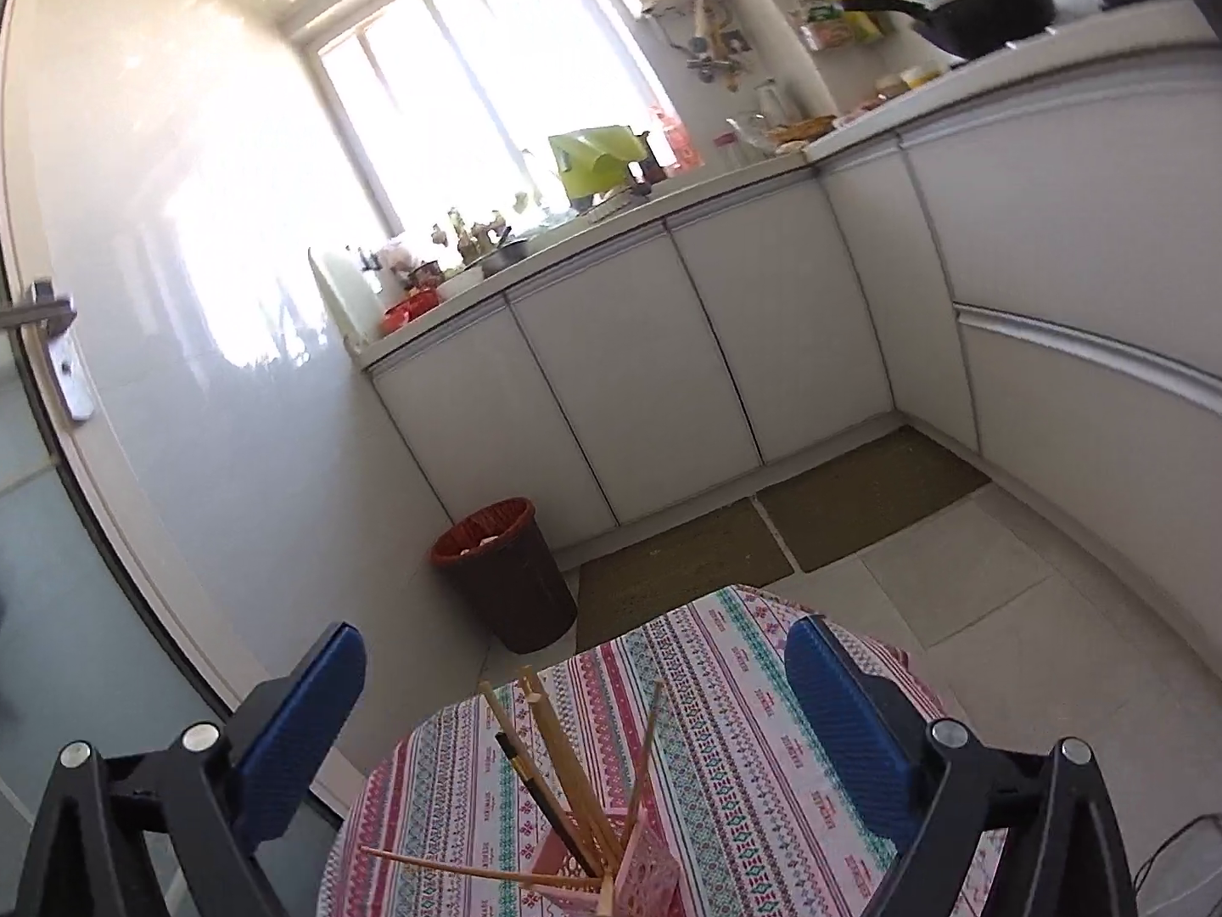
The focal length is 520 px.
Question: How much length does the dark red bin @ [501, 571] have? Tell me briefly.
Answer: That's around 36.8 centimeters.

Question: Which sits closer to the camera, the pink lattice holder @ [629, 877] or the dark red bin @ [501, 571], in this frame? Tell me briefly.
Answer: Closer: the pink lattice holder

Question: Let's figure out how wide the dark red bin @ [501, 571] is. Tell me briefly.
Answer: Probably around 21.6 centimeters.

